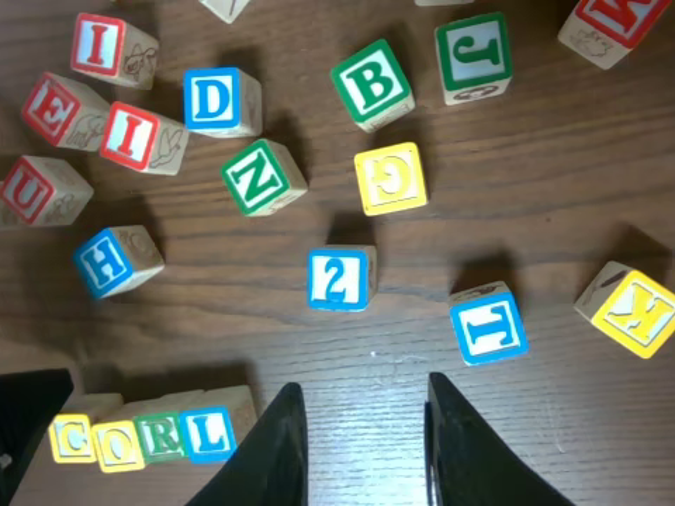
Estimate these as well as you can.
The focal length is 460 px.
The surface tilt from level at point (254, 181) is 1°.
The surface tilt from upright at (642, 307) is 89°.
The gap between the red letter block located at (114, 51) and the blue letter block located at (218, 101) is 4 centimeters.
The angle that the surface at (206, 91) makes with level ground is 0°.
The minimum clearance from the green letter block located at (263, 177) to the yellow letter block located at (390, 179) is 3 centimeters.
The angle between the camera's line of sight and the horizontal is 76°.
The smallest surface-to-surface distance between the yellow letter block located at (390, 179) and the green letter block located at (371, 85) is 1 centimeter.
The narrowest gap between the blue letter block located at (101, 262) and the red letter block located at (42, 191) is 3 centimeters.
